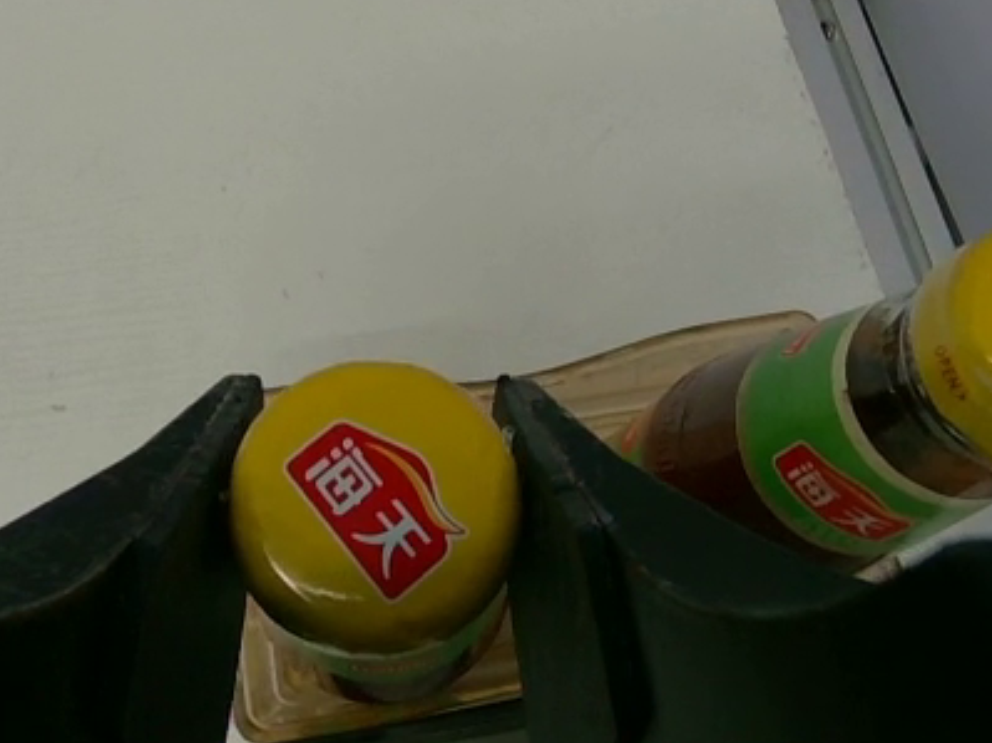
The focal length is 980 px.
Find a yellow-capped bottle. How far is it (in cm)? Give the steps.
Position in the image: (849, 436)
Edge pixels: (876, 305), (955, 519)
Size in pixels = √((955 - 876)² + (519 - 305)²) = 228 px
Actual size ≈ 3.4 cm
Depth = focal length · actual size / size in pixels = 980 · 3.4 / 228 = 14.6 cm
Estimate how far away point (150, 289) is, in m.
0.32
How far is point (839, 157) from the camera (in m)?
0.36
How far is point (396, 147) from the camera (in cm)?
34.3
